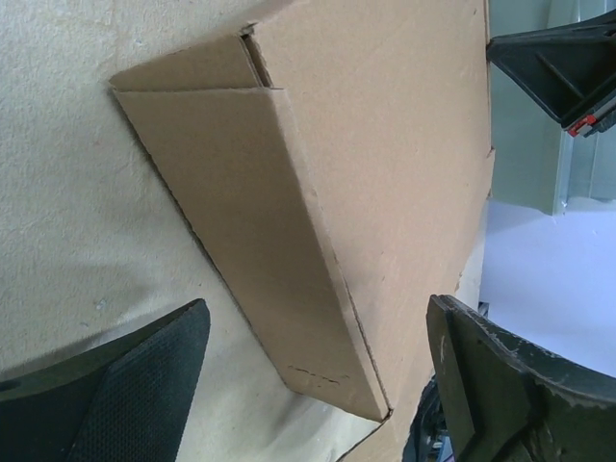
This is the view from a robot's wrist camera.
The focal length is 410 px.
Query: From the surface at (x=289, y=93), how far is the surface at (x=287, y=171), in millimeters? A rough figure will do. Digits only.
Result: 22
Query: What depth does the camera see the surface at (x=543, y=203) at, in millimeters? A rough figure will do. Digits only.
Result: 502
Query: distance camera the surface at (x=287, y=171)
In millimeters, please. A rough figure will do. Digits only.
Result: 121
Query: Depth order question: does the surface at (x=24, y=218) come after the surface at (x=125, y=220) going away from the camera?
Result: No.
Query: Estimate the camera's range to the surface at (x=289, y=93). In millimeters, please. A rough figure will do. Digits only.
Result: 111
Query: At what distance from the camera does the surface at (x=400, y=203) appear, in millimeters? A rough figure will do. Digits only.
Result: 188
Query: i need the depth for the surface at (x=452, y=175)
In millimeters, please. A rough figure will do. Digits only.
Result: 263
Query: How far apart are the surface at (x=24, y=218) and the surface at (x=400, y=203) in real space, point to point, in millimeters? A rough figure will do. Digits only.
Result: 139
